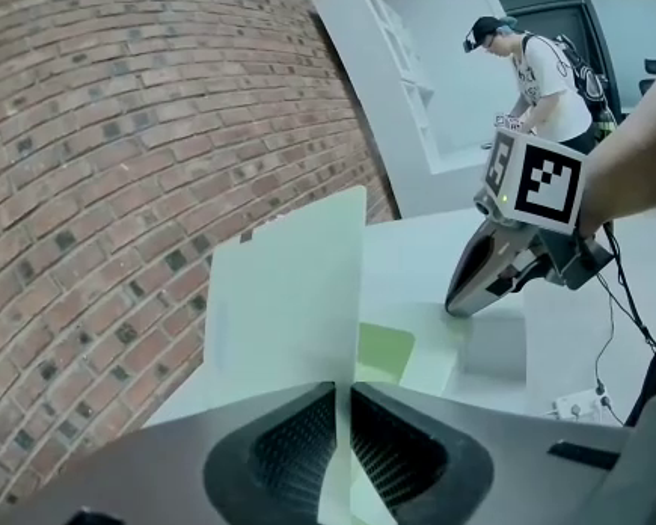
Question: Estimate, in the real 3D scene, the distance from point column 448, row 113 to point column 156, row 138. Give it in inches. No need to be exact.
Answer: Approx. 86 inches.

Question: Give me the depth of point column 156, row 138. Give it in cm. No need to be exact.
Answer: Approx. 46 centimetres.

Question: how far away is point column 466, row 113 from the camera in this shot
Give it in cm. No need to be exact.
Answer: Approx. 160 centimetres.

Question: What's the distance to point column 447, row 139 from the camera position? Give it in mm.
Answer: Approx. 1792 millimetres.

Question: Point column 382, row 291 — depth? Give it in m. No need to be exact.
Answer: Approx. 0.44 metres.

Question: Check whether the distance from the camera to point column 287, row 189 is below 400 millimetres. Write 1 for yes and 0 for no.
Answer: 0

